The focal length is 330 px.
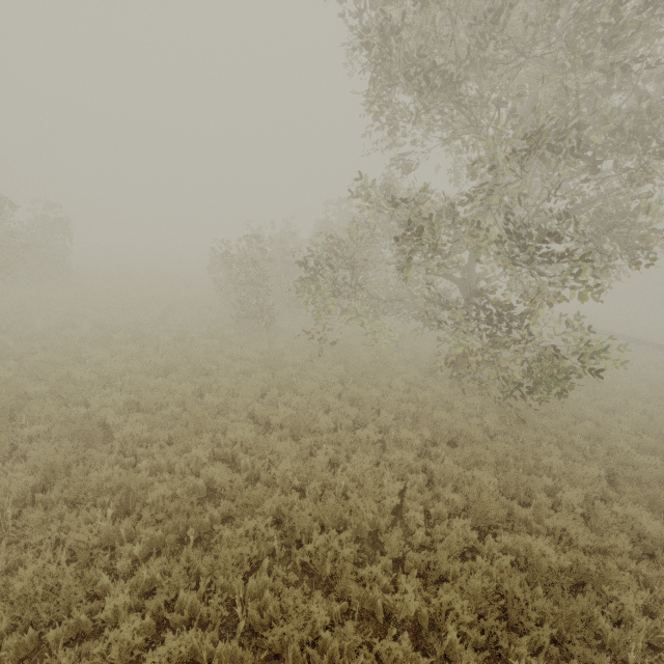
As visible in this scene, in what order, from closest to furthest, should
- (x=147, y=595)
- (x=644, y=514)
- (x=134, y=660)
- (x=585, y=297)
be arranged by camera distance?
1. (x=134, y=660)
2. (x=147, y=595)
3. (x=585, y=297)
4. (x=644, y=514)

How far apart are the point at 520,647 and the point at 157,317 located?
16.5 meters

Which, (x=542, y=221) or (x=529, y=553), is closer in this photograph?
(x=529, y=553)

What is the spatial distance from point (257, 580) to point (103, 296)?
730 inches

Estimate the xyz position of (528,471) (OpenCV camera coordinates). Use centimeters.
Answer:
(477, 338, 805)

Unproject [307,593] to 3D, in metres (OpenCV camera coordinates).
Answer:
(-0.35, 3.74, 4.73)

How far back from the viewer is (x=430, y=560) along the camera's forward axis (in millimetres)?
5492

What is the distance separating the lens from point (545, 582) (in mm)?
5051

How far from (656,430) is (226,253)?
54.0ft

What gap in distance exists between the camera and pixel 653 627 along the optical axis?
4.63 meters

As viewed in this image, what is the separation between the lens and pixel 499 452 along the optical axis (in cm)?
823

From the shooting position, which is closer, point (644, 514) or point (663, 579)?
point (663, 579)

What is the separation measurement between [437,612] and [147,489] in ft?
15.8

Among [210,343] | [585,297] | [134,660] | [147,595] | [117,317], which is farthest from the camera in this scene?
[117,317]

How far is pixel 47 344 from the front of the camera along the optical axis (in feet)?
36.2

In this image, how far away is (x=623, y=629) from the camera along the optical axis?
4.80 m

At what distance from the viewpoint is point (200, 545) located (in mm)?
5254

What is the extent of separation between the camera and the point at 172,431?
284 inches

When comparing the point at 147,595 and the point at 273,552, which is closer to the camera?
the point at 147,595

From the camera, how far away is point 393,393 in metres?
10.7

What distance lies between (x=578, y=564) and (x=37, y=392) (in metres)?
12.0

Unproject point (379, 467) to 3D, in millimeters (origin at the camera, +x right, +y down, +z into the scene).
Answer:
(1024, 2938, 7203)
